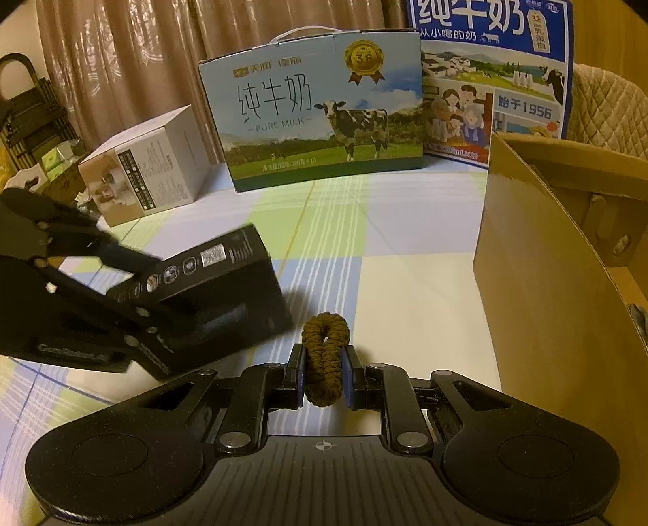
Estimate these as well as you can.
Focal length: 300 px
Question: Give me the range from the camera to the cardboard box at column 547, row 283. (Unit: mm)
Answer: About 114 millimetres

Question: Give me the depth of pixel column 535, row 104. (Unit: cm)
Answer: About 27.0 centimetres

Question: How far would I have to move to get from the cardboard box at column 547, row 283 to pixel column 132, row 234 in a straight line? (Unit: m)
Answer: About 0.502 metres

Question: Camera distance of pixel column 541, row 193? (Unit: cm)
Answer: About 11.2 centimetres

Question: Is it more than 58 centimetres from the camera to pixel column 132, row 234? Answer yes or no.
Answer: No

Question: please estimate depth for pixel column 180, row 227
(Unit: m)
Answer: About 0.387 metres

